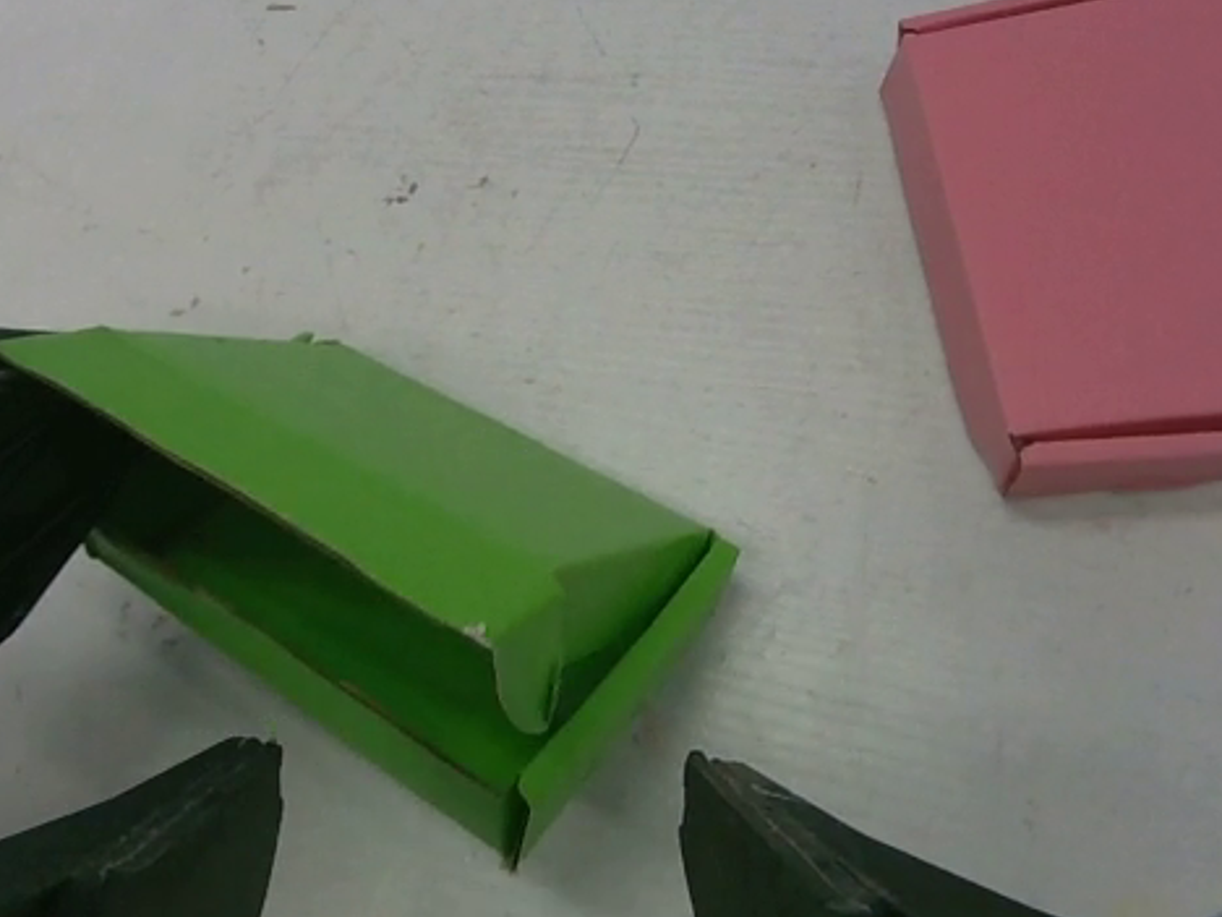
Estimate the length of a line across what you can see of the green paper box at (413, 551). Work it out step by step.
Real size ≈ 13.1 cm
Edge pixels: (114, 330), (633, 713)
Size in pixels = √((633 - 114)² + (713 - 330)²) = 645 px
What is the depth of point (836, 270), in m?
0.269
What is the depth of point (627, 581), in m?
0.200
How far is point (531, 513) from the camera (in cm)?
19.4
